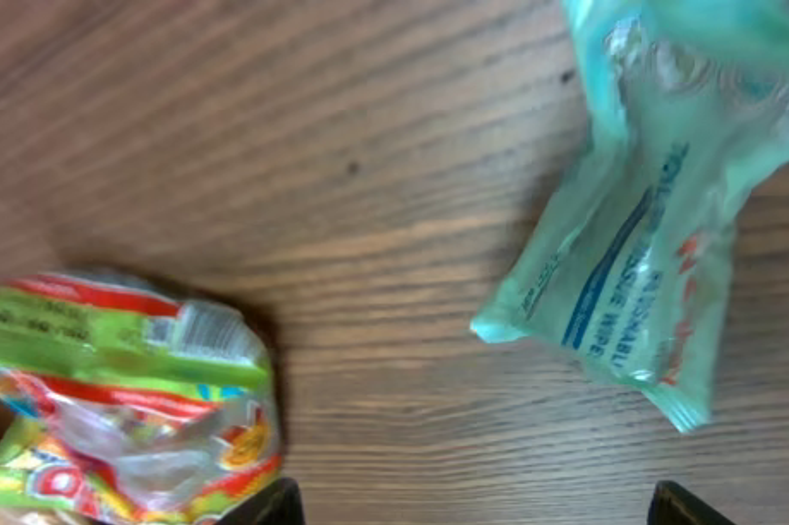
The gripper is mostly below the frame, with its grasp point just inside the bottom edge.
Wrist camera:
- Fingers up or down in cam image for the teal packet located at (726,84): Up.
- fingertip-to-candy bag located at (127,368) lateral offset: 133mm left.
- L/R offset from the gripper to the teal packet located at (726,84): 61mm right.
